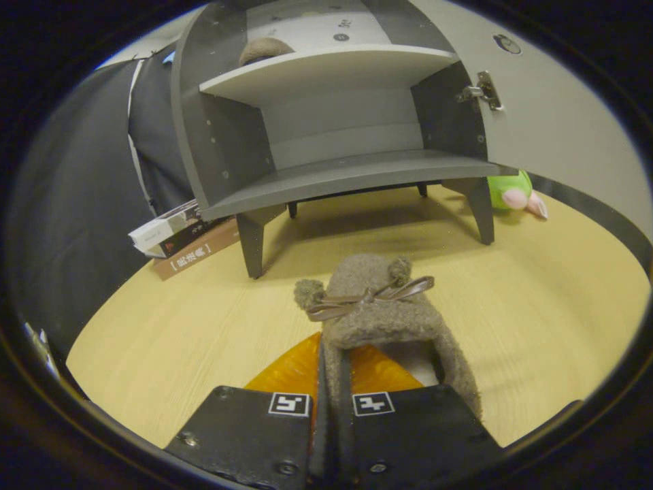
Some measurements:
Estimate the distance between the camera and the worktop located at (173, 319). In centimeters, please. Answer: about 24 centimetres
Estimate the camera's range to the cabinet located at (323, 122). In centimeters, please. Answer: about 40 centimetres
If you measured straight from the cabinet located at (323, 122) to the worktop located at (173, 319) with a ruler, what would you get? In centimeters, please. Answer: about 49 centimetres
